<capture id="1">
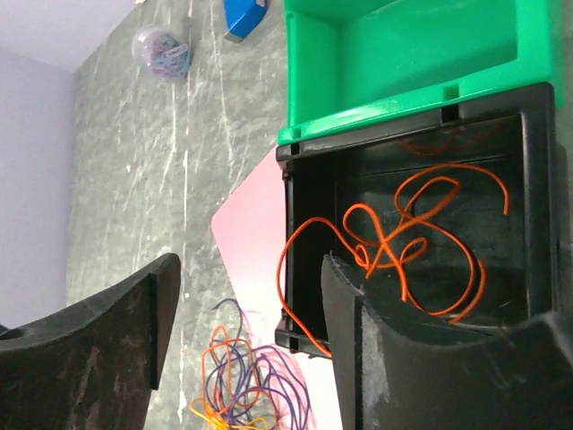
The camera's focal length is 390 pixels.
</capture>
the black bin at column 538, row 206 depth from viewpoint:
144 mm
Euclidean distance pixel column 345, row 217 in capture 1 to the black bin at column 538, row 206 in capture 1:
156 mm
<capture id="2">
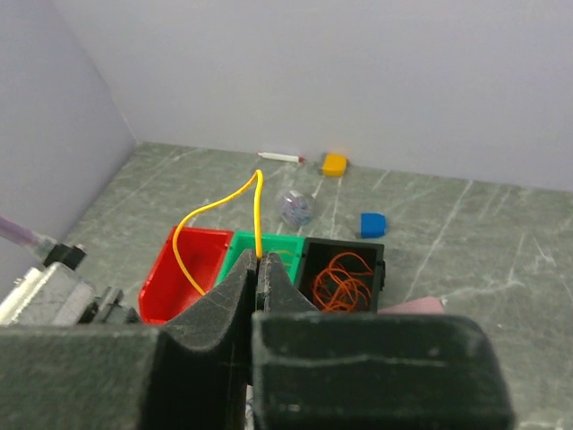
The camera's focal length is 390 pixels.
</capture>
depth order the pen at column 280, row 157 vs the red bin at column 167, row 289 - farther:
the pen
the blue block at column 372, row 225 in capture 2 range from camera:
670 mm
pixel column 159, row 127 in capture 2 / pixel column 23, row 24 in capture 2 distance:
330 mm
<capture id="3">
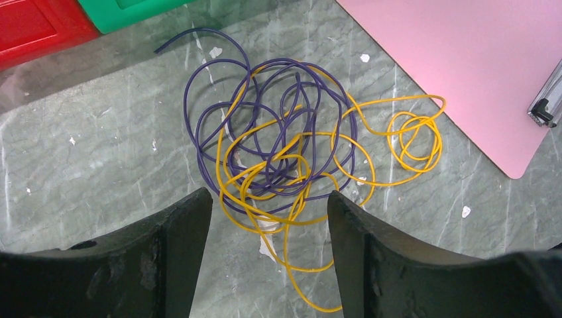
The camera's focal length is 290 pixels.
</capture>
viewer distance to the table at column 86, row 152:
176 mm
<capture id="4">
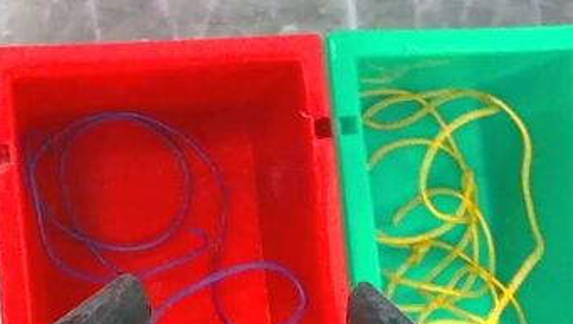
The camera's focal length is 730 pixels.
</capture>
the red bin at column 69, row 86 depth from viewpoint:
256 mm
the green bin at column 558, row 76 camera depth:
313 mm
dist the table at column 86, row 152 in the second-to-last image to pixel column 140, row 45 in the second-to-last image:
76 mm
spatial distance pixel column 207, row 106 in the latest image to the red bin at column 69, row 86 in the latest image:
80 mm
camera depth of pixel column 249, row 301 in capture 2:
102 mm
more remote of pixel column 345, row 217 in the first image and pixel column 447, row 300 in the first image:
pixel column 345, row 217 in the first image
